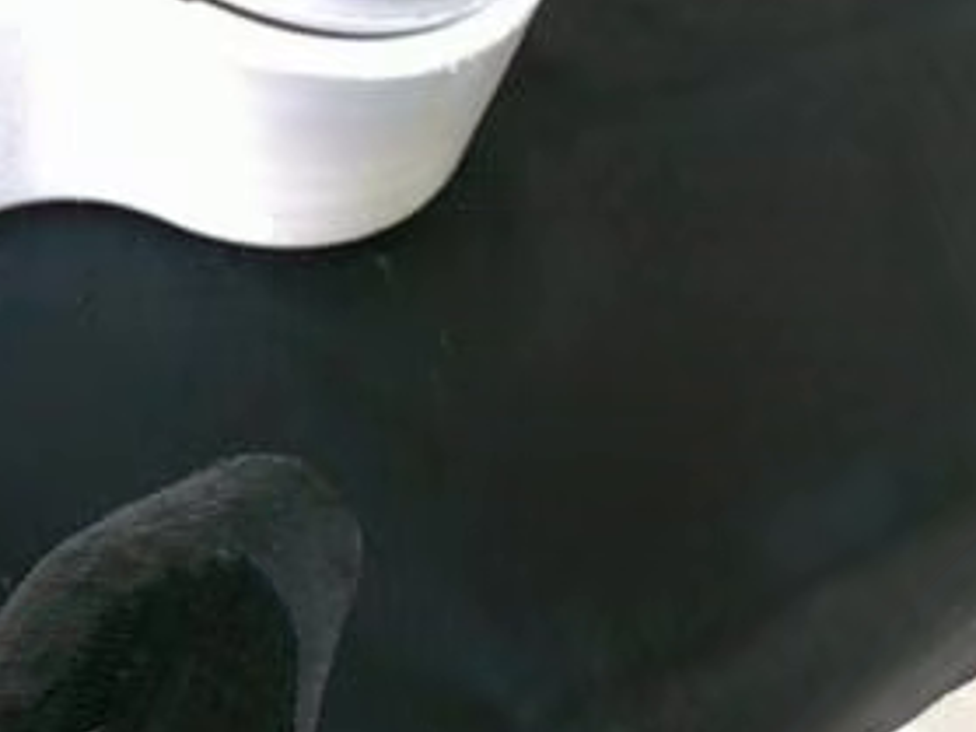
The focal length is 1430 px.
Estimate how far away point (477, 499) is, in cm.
20.4
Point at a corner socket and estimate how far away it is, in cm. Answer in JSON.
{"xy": [288, 99], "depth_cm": 18.5}
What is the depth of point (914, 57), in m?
0.285
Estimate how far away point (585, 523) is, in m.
0.209
